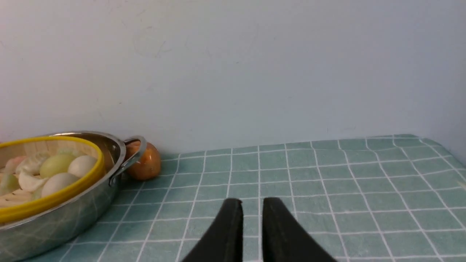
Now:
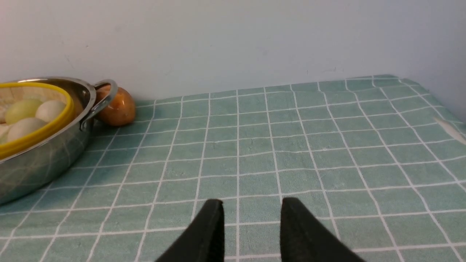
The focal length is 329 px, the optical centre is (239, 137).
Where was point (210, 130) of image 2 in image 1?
[232, 186]
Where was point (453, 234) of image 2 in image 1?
out of view
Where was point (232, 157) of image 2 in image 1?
[253, 216]
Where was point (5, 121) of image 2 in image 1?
[39, 173]
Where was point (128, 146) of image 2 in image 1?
[152, 201]
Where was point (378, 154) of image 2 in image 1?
[402, 219]
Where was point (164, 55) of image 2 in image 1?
[190, 112]
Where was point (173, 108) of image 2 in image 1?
[196, 163]
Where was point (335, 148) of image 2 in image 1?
[358, 211]
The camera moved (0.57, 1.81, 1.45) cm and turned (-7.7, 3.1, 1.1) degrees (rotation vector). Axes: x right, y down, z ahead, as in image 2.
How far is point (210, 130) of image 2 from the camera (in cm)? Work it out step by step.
Match in image 1: (232, 186)
Lens distortion: small
With the camera's turn undone = (232, 186) rotated by (7.7, -3.1, -1.1) degrees = (215, 142)
Shift in y = 142 - 130 = 12 px
Pixels from centre = 142 - 137 = 5 px
Depth = (focal length * move down - pixels from centre * move ahead) / shift = (329 * 1.81 - 5 * 1.45) / 12 = (595.49 - 7.25) / 12 = 588.24 / 12 = 49.0 cm
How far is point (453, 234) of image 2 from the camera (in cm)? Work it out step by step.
Match in image 1: out of view, so can't triangulate
Estimated depth: about 26.8 cm
